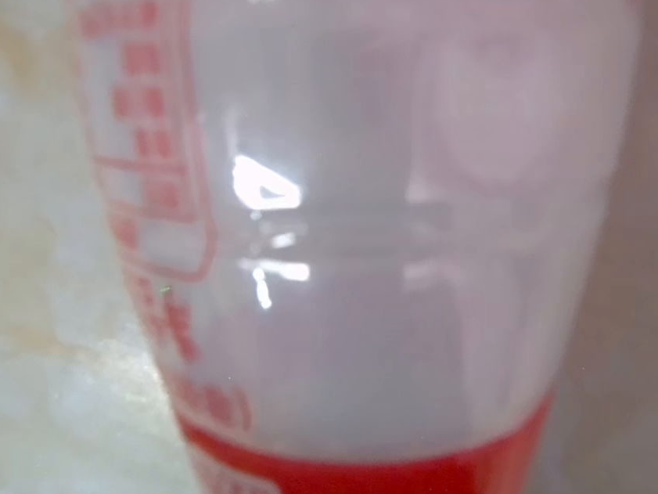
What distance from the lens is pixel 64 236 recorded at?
10.1 cm

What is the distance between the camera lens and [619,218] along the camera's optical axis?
83 mm

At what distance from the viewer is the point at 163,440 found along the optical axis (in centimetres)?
10.5

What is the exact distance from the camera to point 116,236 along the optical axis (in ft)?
0.325

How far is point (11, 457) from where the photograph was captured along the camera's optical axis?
0.112 meters

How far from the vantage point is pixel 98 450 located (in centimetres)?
10.8

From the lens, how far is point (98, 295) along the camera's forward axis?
0.102 m

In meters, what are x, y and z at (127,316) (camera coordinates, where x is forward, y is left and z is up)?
(0.102, 0.038, -0.012)

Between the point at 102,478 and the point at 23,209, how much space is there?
0.052 m

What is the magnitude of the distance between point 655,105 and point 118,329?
0.329ft

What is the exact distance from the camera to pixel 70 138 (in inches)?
3.86

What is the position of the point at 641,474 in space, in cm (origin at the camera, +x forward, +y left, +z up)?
(8.9, -5.5, -3.8)

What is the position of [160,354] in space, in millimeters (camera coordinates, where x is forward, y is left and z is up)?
(102, 32, -19)

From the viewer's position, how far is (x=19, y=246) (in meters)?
0.103
